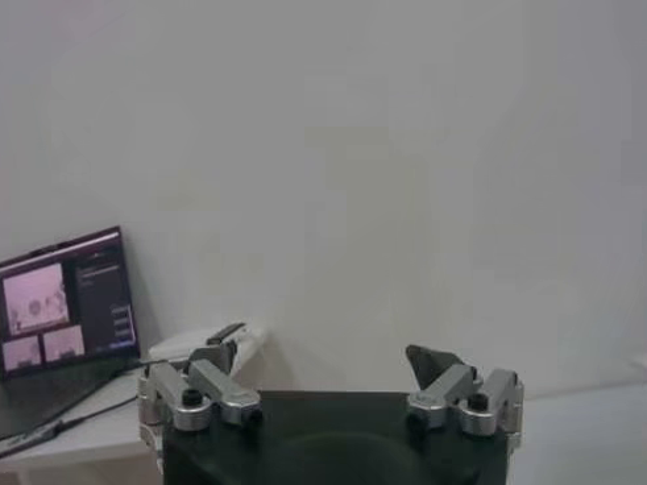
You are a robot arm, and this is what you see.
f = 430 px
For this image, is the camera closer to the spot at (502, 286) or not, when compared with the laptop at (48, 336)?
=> yep
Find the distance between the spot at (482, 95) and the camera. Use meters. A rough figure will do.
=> 0.67 m
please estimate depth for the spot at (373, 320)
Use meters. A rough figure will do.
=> 0.75 m
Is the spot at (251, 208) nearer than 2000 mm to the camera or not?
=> yep
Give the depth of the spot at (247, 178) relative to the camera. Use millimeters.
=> 768 mm
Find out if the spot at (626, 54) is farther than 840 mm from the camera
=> nope
